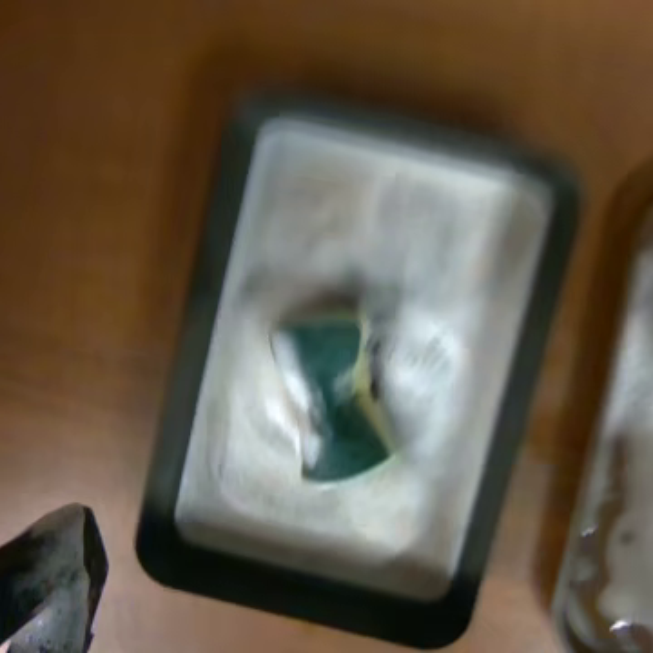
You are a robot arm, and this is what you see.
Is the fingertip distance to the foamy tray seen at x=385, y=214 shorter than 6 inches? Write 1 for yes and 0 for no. 0
